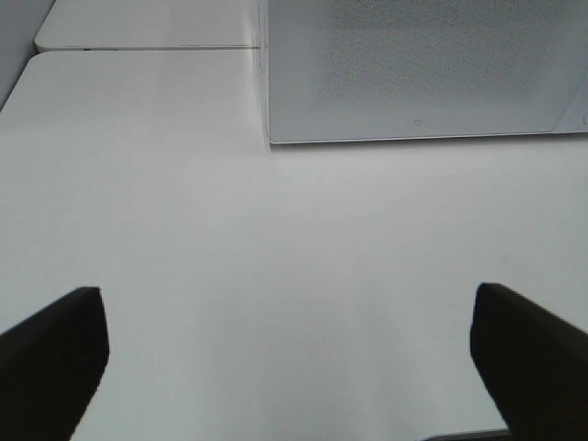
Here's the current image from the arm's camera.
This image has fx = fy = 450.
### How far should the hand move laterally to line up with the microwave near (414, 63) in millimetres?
right: 128 mm

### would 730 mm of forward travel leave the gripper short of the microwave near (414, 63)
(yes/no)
no

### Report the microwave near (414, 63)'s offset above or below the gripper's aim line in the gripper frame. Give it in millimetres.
up: 38 mm

